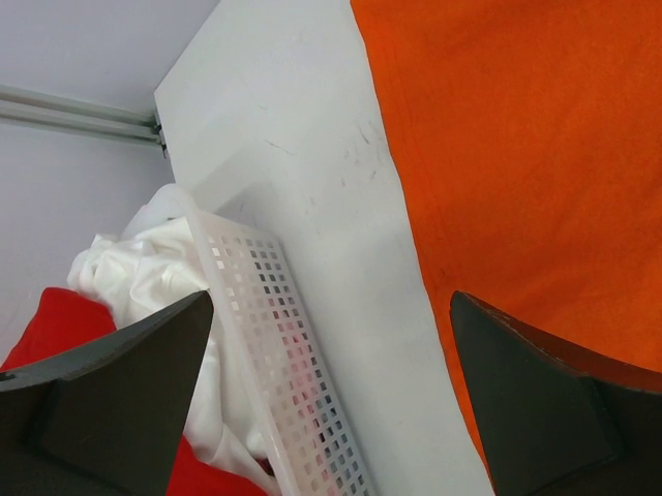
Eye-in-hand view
How far is the orange cloth at pixel [520, 105] laterally from where the fingertips are?
right by 0.111 metres
Would the gripper still be short of the orange cloth at pixel [520, 105] after advancing 0.3 metres in the direction it points? (Y/N)
N
the white perforated basket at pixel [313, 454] less than 0.22 metres from the end effector fingertips
(Y/N)
Y
